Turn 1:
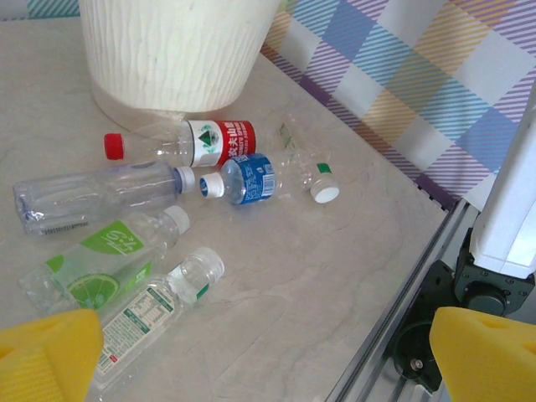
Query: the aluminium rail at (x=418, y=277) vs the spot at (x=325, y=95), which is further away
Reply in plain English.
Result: The more distant is the spot at (x=325, y=95).
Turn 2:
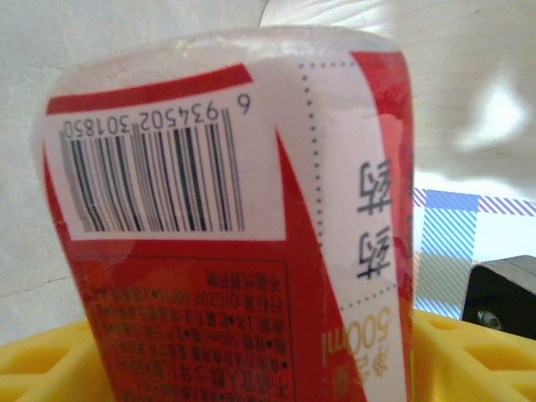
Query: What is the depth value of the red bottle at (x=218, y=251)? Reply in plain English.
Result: Roughly 55 mm from the viewpoint.
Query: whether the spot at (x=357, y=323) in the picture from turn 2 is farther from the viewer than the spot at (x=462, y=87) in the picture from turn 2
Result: no
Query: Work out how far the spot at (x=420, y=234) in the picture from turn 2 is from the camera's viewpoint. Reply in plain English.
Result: About 645 mm.
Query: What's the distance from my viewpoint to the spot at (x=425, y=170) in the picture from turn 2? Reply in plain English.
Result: Maybe 261 mm.
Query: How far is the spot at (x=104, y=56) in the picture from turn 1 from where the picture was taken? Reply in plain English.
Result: 389 mm or so.
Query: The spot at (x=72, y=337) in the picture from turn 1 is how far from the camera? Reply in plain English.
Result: I'd estimate 80 mm.
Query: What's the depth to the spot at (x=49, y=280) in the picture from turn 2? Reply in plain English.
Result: Estimated at 187 mm.
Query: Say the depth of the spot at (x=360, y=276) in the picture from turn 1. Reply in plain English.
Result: Maybe 454 mm.
